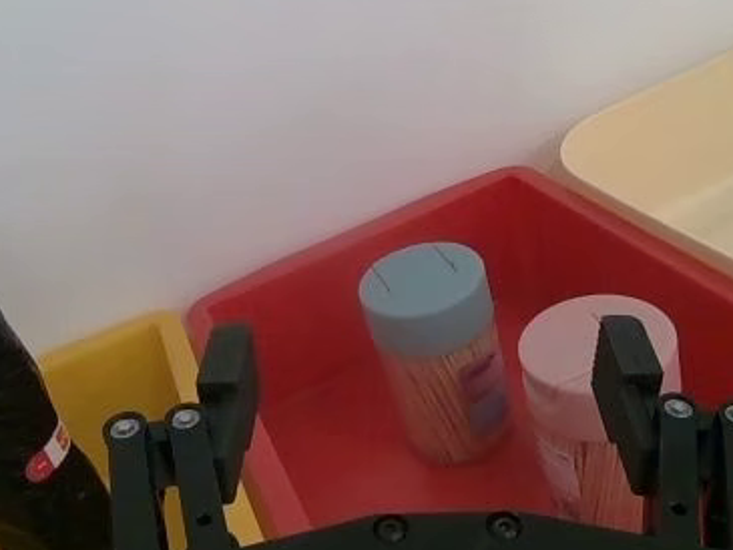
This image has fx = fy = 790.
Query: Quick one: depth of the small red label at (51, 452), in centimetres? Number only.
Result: 27.3
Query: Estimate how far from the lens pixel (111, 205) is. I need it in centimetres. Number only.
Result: 35.6
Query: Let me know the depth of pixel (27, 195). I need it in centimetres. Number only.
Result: 34.1
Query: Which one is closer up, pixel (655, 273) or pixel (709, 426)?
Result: pixel (709, 426)
